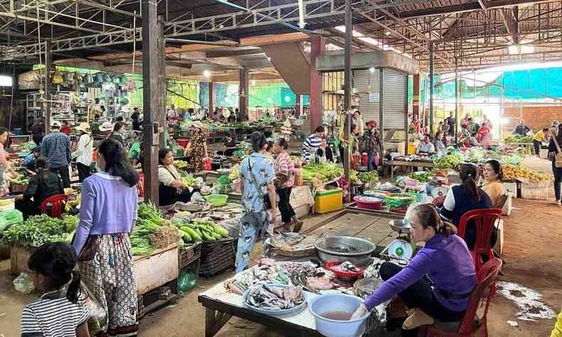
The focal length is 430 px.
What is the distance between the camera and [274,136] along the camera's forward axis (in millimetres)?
15906

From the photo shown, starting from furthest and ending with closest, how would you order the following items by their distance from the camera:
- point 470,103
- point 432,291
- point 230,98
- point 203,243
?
1. point 230,98
2. point 470,103
3. point 203,243
4. point 432,291

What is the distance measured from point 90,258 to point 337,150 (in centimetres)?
939

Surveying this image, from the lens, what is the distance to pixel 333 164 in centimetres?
1011

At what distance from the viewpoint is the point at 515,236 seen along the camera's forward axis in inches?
289

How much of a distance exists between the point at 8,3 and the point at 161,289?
12.2 m

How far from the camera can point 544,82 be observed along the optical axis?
25.6 m

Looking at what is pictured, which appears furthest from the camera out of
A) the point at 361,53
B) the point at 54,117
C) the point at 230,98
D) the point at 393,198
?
the point at 230,98

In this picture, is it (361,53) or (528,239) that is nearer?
(528,239)

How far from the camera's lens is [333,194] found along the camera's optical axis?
903 centimetres

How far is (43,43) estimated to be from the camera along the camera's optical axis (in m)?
16.0

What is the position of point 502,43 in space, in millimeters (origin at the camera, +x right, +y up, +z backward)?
(9689, 5459, -18734)

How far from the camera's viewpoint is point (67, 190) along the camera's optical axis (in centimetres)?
802

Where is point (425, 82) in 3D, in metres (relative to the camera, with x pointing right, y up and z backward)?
(9.32, 5.55, -27.73)

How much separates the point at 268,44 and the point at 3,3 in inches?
337

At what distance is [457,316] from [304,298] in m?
1.13

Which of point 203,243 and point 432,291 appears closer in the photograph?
point 432,291

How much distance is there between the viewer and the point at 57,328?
2523 mm

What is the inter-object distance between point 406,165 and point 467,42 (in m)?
9.75

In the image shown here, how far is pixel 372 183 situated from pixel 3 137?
25.2 ft

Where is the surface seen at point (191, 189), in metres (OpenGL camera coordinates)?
(-1.56, -0.37, -7.49)

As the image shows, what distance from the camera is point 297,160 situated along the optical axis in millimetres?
8805
